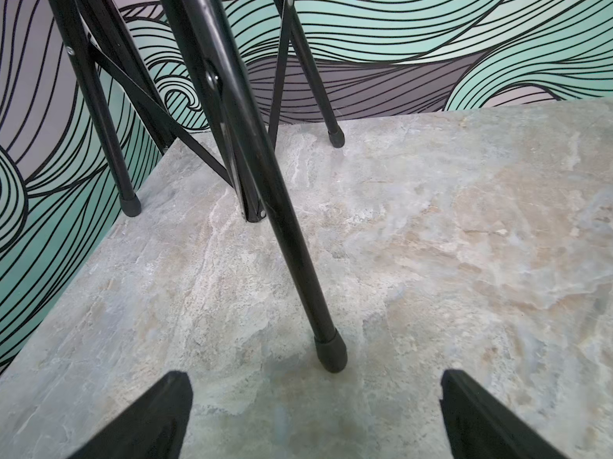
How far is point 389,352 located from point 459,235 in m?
0.119

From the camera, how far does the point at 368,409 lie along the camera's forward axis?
151mm

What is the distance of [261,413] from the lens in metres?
0.158

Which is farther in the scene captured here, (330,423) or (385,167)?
(385,167)

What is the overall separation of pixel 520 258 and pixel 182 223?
0.314 meters

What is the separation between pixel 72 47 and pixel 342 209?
0.756ft

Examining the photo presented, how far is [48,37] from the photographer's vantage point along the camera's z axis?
298 millimetres

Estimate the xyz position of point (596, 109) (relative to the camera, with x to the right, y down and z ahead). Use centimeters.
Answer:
(36.2, -14.0, 31.8)

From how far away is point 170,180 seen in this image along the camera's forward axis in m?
0.341

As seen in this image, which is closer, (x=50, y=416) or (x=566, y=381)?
(x=566, y=381)

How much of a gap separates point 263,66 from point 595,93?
0.456m

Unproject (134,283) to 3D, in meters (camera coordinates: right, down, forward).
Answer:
(-0.155, 0.046, 0.241)

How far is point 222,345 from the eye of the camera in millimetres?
190

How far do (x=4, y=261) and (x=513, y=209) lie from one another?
0.481m

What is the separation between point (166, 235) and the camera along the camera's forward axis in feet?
0.905

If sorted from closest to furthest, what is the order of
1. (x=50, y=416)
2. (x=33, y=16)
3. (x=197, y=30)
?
1. (x=197, y=30)
2. (x=50, y=416)
3. (x=33, y=16)

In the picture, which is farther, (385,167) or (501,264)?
(385,167)

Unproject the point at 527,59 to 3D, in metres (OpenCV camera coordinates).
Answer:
(0.288, -0.207, 0.335)

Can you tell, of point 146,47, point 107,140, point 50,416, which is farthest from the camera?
point 146,47

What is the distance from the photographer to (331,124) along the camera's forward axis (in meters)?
0.307

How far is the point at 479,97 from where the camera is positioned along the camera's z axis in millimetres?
367

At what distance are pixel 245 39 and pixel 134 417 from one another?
405 millimetres

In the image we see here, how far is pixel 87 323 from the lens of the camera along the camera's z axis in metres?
0.220
